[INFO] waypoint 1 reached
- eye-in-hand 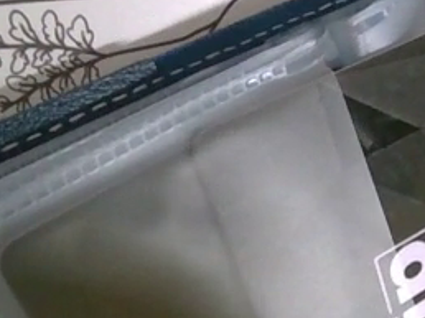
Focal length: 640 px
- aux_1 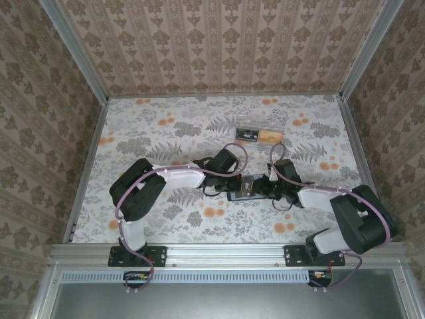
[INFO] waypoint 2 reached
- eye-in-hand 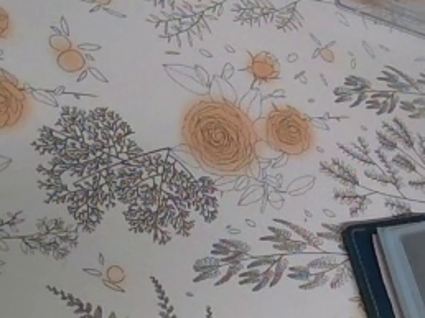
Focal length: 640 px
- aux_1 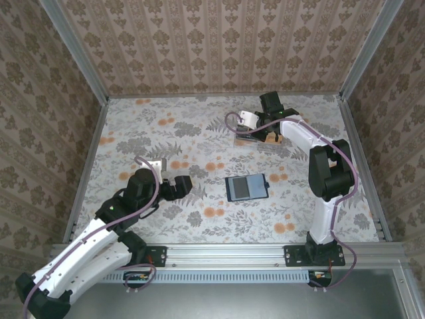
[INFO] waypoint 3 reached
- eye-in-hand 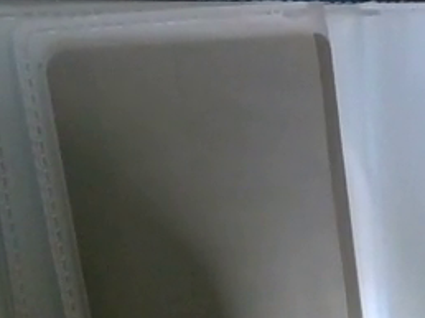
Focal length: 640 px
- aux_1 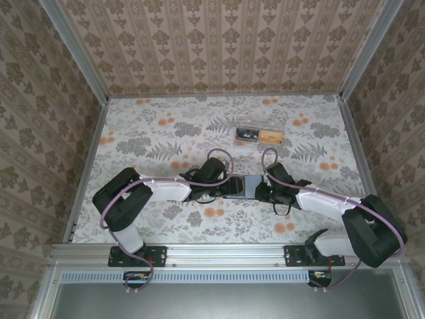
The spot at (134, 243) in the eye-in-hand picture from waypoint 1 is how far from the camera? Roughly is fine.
80mm
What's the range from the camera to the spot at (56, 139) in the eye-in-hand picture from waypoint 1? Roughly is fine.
80mm
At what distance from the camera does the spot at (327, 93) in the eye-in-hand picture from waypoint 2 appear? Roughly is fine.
366mm
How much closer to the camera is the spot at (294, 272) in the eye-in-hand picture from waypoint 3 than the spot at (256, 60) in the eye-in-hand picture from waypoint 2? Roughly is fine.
241mm
